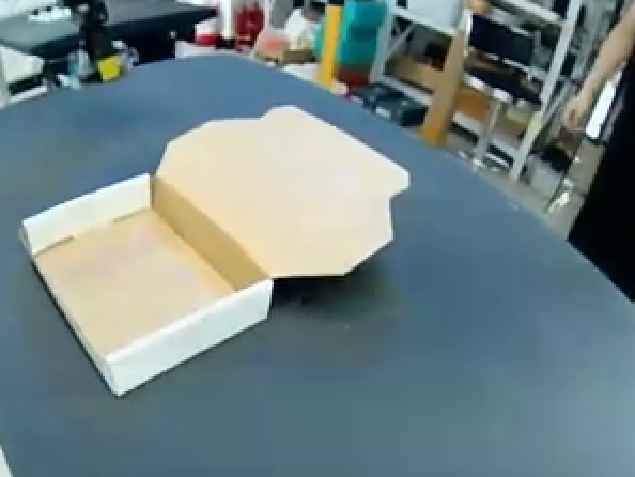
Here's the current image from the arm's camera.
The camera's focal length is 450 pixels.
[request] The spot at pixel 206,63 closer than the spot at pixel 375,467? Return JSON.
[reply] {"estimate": false}
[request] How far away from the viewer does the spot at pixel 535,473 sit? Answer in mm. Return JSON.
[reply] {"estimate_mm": 301}
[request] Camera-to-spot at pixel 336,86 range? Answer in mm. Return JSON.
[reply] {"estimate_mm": 2812}
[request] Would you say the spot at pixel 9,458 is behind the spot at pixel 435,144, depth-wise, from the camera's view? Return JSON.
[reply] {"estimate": false}
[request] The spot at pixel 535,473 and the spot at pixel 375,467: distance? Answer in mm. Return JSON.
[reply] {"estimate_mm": 146}
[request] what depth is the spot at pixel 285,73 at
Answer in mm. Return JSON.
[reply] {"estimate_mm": 899}
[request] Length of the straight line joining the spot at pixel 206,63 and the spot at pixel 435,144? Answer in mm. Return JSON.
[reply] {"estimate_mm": 1940}
